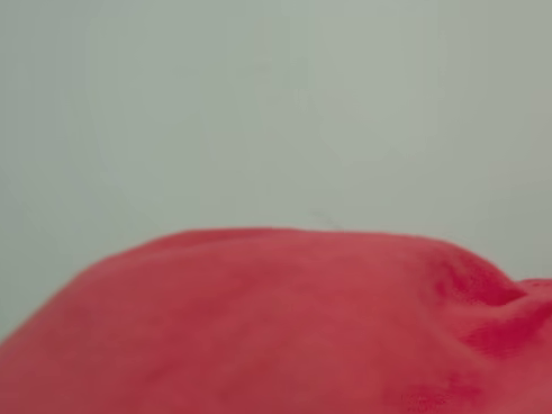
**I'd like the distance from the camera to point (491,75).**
~26 inches

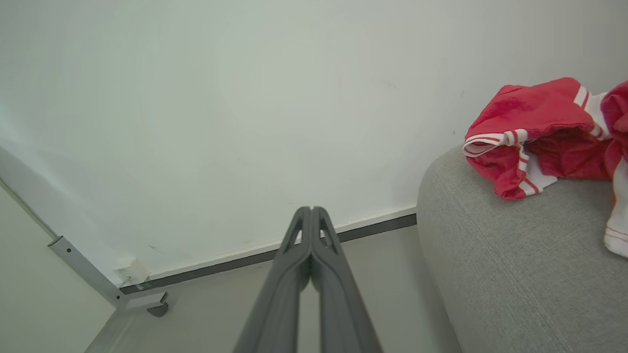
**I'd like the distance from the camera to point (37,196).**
~32 inches

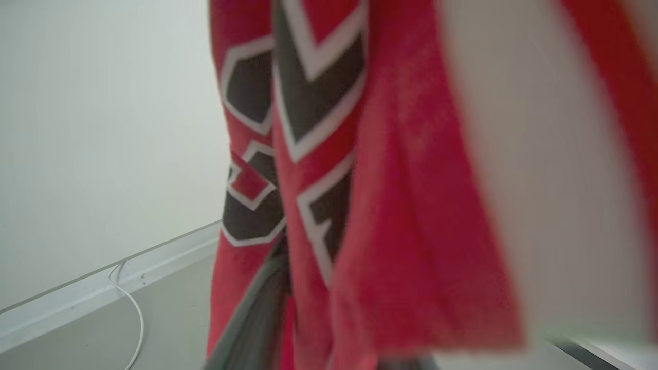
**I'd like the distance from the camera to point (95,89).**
~17 inches

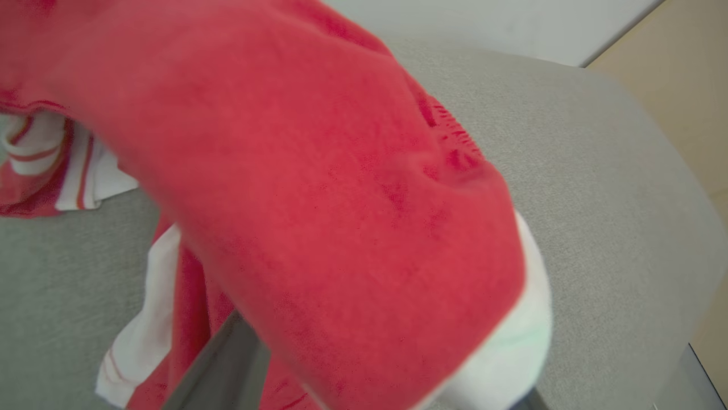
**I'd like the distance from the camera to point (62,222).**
~6 inches

